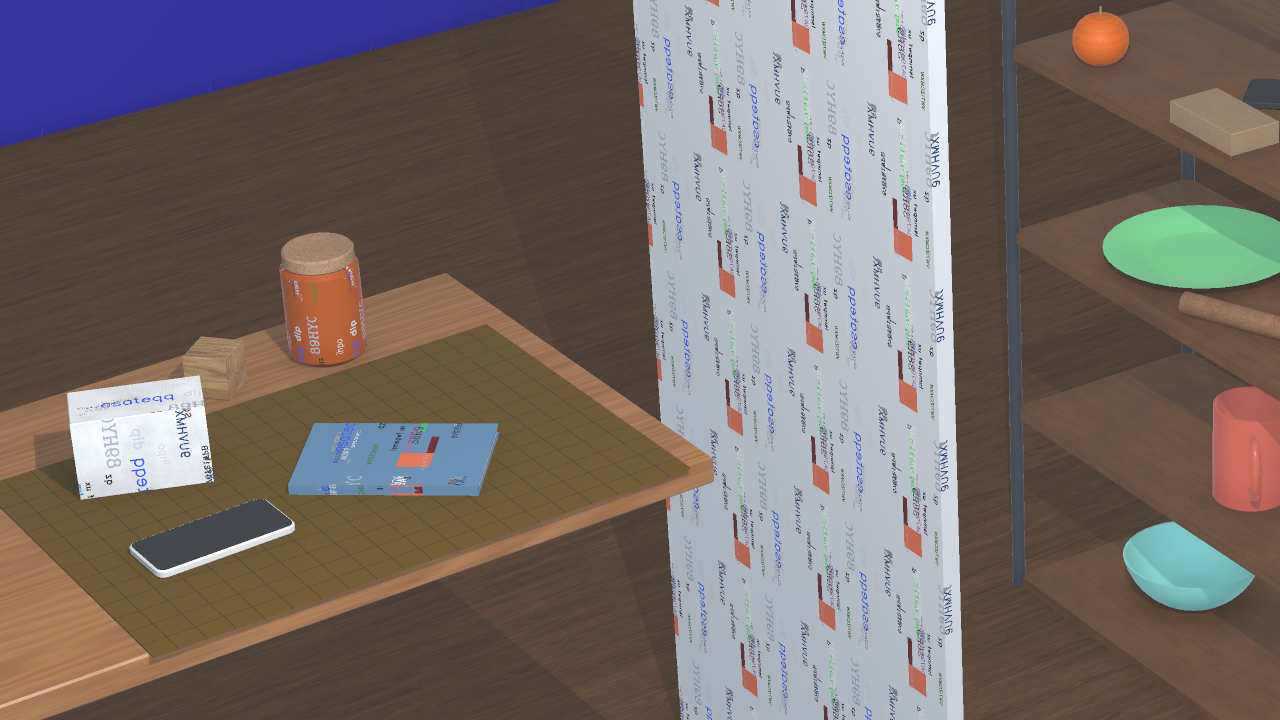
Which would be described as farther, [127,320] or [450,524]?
[127,320]

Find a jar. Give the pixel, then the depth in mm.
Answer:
(322, 300), 3687 mm

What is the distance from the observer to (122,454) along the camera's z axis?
3492 millimetres

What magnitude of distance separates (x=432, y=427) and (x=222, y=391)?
0.24 metres

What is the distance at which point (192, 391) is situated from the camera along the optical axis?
138.37 inches

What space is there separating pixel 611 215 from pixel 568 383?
2.02m

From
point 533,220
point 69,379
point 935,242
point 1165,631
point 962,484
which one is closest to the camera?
point 935,242

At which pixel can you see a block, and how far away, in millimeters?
(217,366), 3659 millimeters

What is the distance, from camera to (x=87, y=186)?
19.290 feet

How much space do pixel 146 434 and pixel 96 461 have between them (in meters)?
0.05

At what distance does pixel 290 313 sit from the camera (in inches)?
146.04

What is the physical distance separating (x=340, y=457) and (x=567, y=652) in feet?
3.46

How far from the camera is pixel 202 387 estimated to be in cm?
367.5

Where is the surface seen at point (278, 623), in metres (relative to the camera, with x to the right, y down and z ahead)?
(-0.320, 0.233, 3.313)

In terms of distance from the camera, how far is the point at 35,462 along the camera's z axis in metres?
3.58

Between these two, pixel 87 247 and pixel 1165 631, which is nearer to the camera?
pixel 1165 631

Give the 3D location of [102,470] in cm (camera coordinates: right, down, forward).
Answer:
(-50.1, 10.3, 349.6)

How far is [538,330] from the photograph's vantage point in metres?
5.32

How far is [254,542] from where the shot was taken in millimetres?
3403
